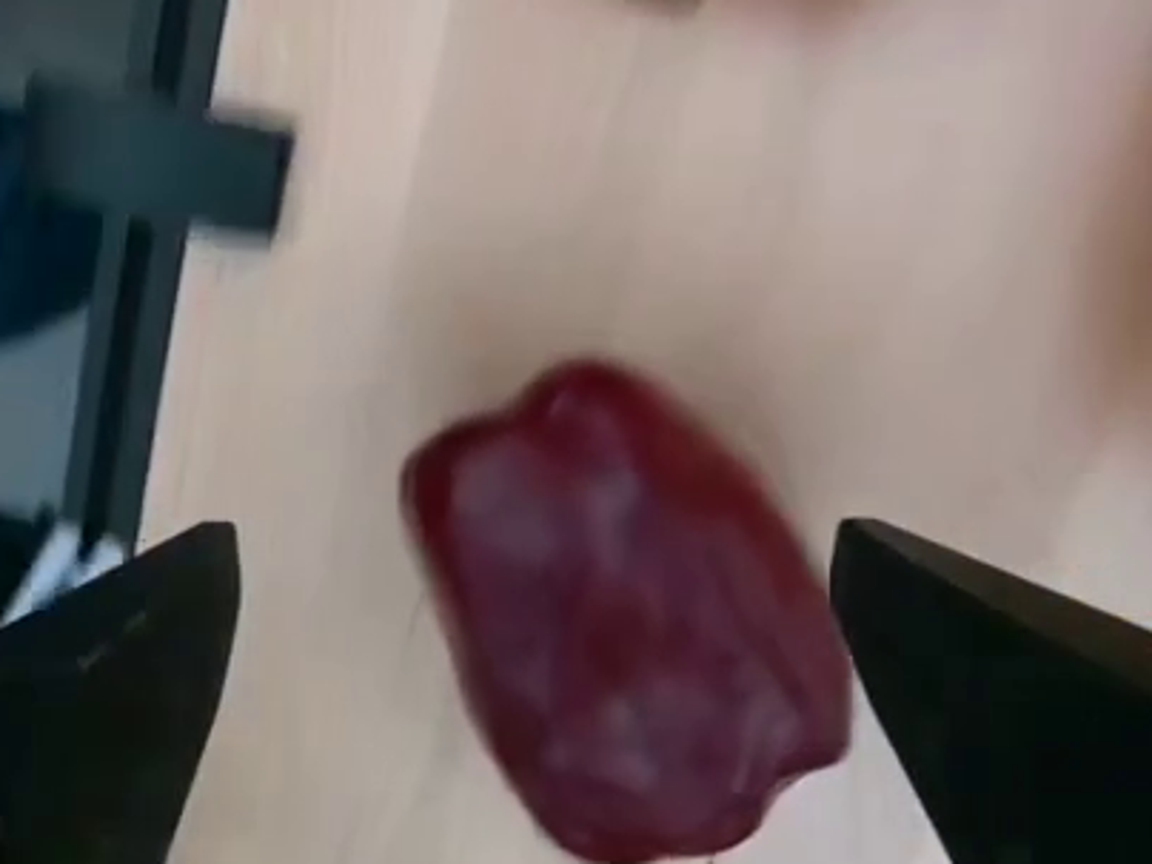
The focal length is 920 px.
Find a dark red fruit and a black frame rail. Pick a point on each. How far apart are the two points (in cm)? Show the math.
Dark red fruit: at (628, 605), depth ≈ 14.4 cm
Black frame rail: at (146, 309), depth ≈ 20.1 cm
Offset in the image plane ≈ 10.8 cm
Depth offset = 20.1 - 14.4 = 5.7 cm
Straight-line distance = √(offset in the image plane² + depth offset²) = √(10.8² + 5.7²) = 12.2 cm
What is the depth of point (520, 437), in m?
0.148
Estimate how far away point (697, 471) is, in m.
0.151
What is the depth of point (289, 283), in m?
0.194
